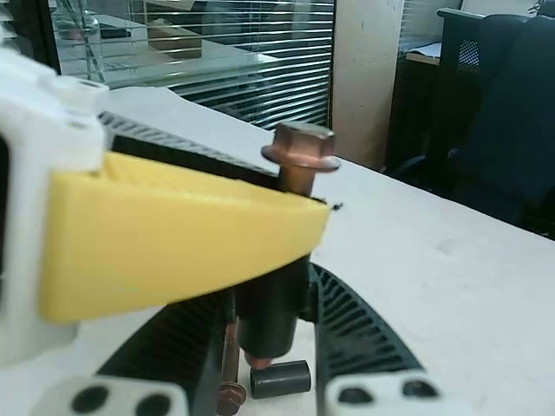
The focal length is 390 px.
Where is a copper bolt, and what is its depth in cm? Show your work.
Position in the image: (301, 149)
Edges: (279, 173), (327, 129)
Size in the image = sqrt((327 - 279)^2 + (173 - 129)^2) = 65 px
True size ≈ 1.8 cm
Distance = focal length * true size / size in the image = 390 * 1.8 / 65 = 10.8 cm
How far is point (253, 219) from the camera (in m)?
0.078
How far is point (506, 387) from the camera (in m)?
0.267
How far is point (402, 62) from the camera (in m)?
2.108
